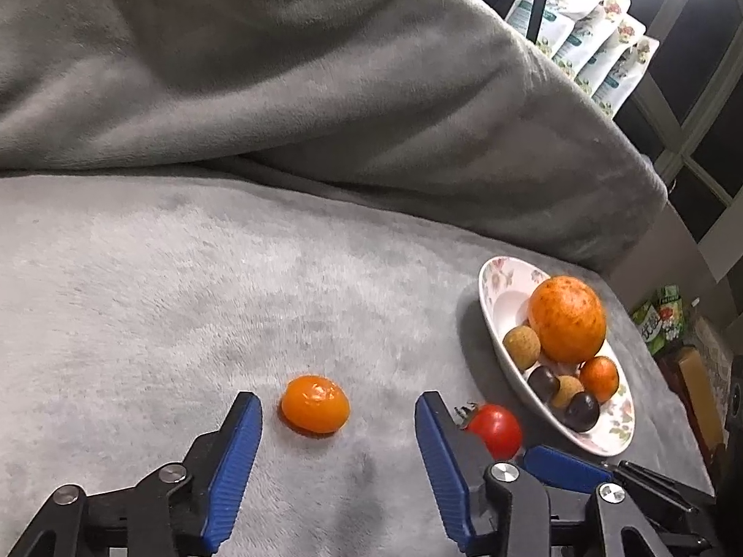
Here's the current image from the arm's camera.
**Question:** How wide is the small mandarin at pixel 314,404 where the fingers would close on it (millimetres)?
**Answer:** 30 millimetres.

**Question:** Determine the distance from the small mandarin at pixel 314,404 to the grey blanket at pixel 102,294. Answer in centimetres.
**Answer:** 11.0 centimetres.

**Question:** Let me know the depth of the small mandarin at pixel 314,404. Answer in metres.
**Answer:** 0.147 metres.

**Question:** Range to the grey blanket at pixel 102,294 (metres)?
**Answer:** 0.150 metres.

